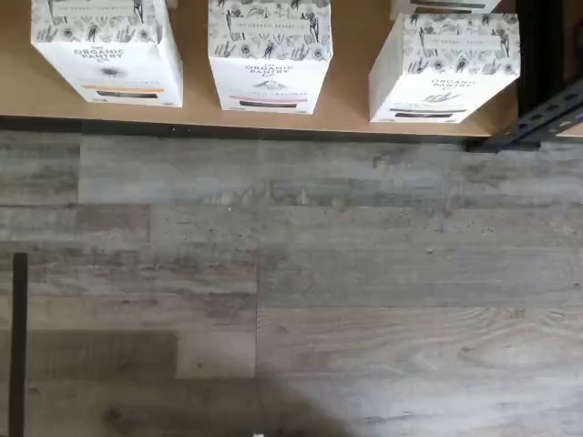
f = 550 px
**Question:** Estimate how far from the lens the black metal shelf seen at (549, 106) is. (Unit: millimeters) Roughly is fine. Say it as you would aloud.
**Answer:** six hundred eighteen millimetres

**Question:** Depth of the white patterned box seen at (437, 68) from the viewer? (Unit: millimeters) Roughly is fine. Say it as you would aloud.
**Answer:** five hundred forty-eight millimetres

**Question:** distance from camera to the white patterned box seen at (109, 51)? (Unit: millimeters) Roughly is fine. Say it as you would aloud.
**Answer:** five hundred fifty-two millimetres

